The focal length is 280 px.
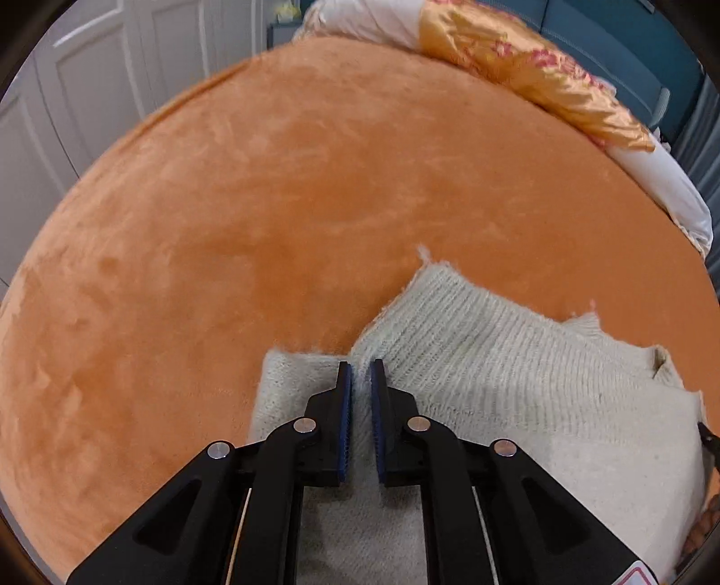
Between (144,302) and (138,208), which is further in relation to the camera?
(138,208)

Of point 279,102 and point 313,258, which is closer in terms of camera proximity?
point 313,258

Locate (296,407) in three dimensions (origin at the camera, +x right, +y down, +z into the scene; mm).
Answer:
(-27, 45, 110)

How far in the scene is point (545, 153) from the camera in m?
0.294

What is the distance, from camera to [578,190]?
26.0 centimetres

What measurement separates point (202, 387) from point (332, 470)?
0.260ft

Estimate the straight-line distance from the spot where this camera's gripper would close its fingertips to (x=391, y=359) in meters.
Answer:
0.018

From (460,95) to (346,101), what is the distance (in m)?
0.238

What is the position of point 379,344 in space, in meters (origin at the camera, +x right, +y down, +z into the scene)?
(0.009, 0.020, 0.127)

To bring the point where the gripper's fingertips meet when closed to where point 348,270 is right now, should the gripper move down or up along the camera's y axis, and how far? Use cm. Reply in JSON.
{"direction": "up", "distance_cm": 5.2}

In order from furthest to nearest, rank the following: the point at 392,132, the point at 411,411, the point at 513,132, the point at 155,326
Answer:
the point at 513,132, the point at 392,132, the point at 155,326, the point at 411,411

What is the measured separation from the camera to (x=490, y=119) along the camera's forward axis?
31.2cm

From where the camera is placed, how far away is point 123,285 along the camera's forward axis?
0.122m

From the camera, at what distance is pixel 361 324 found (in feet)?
0.444

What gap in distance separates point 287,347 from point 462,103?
42.5 cm

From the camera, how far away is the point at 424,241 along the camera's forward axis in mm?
166

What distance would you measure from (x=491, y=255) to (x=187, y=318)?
0.188 m

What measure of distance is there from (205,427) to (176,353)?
0.039m

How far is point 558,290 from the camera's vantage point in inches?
6.63

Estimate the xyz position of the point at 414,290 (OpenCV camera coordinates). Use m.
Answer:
(0.029, -0.006, 0.147)

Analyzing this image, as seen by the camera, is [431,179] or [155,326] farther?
[431,179]

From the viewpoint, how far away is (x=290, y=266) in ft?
0.473

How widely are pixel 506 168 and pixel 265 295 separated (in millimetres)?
261

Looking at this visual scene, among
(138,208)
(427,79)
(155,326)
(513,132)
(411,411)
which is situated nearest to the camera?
(411,411)

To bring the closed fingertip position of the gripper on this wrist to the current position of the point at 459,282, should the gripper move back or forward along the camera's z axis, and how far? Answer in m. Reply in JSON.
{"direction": "forward", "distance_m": 0.022}

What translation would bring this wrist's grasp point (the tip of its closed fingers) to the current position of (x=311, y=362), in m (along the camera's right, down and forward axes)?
(-0.022, -0.008, -0.009)

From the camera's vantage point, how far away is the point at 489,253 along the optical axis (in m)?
0.172
